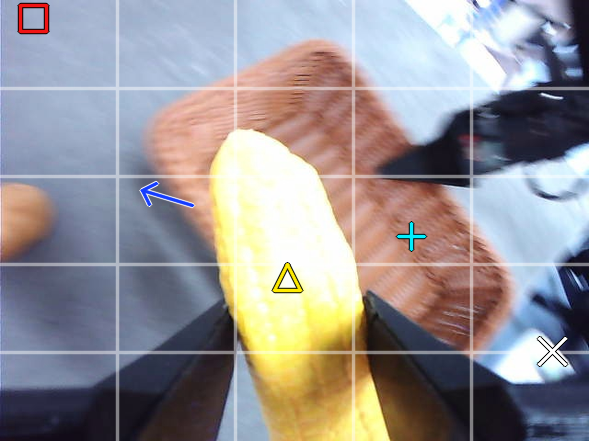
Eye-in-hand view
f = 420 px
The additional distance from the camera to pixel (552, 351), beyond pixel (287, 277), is 41.5 centimeters.
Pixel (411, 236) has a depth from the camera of 48.4 centimeters.
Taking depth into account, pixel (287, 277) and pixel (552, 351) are 54.7 centimeters apart.
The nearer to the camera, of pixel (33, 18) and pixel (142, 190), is pixel (142, 190).
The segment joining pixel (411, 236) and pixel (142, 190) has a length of 30.5 centimeters.
